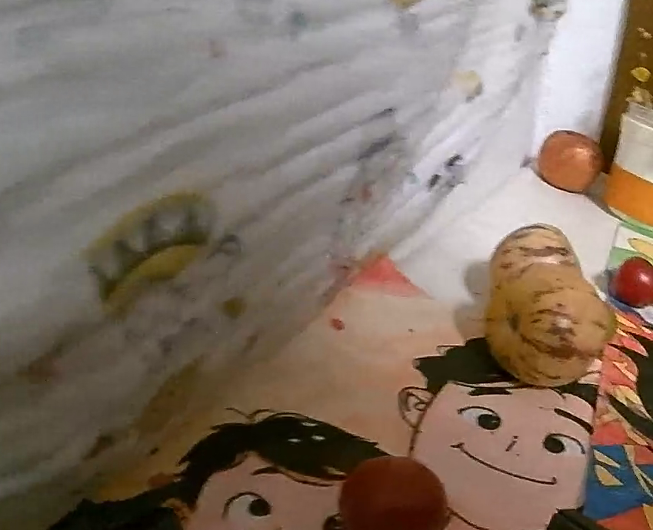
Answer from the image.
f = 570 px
Operator: The printed white cloth at (x=129, y=113) is how far from the camera (centimetres)?
Robot: I'd say 10.5 centimetres.
Operator: The dark red round fruit at (x=394, y=510) is how far from the camera (centimetres)?
Robot: I'd say 14.8 centimetres.
Operator: The point at (x=39, y=336) is how far from the camera (centimetres)?
Robot: I'd say 9.9 centimetres.
Operator: The point at (x=361, y=274) is how far from the camera (centimetres)?
Robot: I'd say 27.7 centimetres.
Operator: The point at (x=391, y=176) is how far from the camera (centimetres)?
Robot: I'd say 22.9 centimetres.
Operator: The point at (x=575, y=113) is how far from the camera (centimetres)?
Robot: I'd say 57.5 centimetres.
Operator: please estimate depth for the point at (x=634, y=50)
Give it in centimetres.
Robot: Somewhere near 51.0 centimetres.
